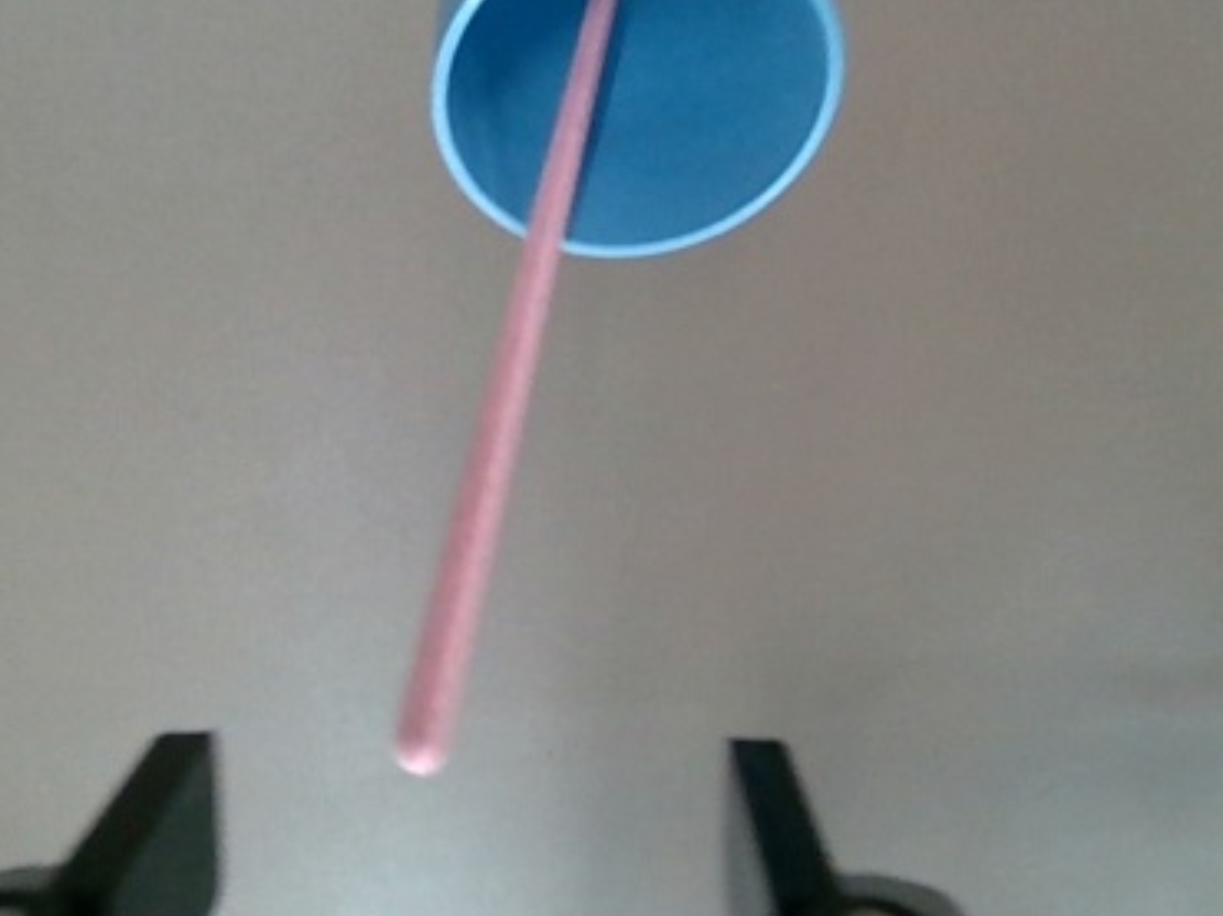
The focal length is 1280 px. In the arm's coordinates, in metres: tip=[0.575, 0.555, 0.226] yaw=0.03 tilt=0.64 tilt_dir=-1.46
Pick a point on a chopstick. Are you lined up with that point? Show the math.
Chopstick: at (500, 428)
Spot straight below the gripper: (473, 556)
Error right in the image ≈ 0.005 m
Error up in the image ≈ 0.001 m
Image right, in the arm's axes = (cos(yaw), sin(yaw)) = (cos(0.03), sin(0.03)) = (1.000, 0.030)
Image up, in the arm's axes = (-sin(yaw), cos(yaw)) = (-0.030, 1.000)
Move = error right * image right + error up * image up = 0.005 * (1.000, 0.030) + 0.001 * (-0.030, 1.000) = (0.005, 0.001) m
Target = tip + move = (0.575, 0.555) + (0.005, 0.001) = (0.580, 0.556) m
Distance to move = sqrt(0.005^2 + 0.001^2) = 0.005 m
Lined up (within 0.02 m)? 0.005 < 0.02, so yes
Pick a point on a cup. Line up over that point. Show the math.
Cup: at (639, 81)
Spot straight below the gripper: (473, 556)
Error right in the image ≈ 0.039 m
Error up in the image ≈ 0.000 m
Image right, in the arm's axes = (cos(yaw), sin(yaw)) = (cos(0.03), sin(0.03)) = (1.000, 0.030)
Image up, in the arm's axes = (-sin(yaw), cos(yaw)) = (-0.030, 1.000)
Move = error right * image right + error up * image up = 0.039 * (1.000, 0.030) + 0.000 * (-0.030, 1.000) = (0.039, 0.001) m
Target = tip + move = (0.575, 0.555) + (0.039, 0.001) = (0.614, 0.556) m
Distance to move = sqrt(0.039^2 + 0.001^2) = 0.039 m
Lined up before the move (within 0.02 m)? 0.039 >= 0.02, so no
